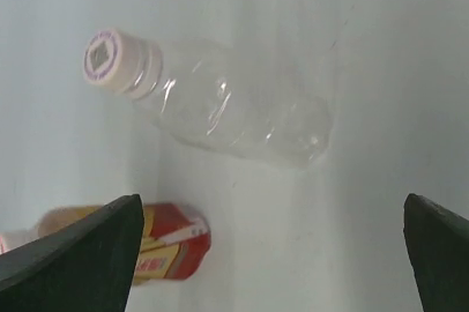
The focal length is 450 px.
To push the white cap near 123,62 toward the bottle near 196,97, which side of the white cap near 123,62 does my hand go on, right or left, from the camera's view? left
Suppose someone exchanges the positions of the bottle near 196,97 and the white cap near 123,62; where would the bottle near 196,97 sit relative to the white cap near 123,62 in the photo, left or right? left
